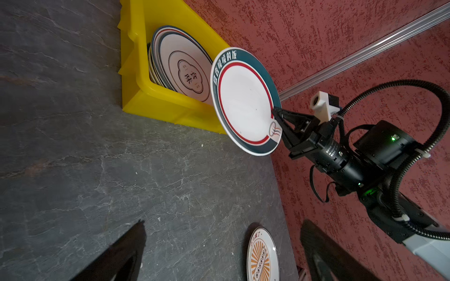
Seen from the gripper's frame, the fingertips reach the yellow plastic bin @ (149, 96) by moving one hundred seven millimetres to the left, thirty-seven millimetres up and one hundred sixty-eight millimetres forward.
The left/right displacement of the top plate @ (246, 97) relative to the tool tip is forty-three millimetres to the right.
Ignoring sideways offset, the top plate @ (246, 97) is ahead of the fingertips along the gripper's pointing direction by two hundred thirty-seven millimetres.
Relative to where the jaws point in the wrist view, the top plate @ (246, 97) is nineteen millimetres up.
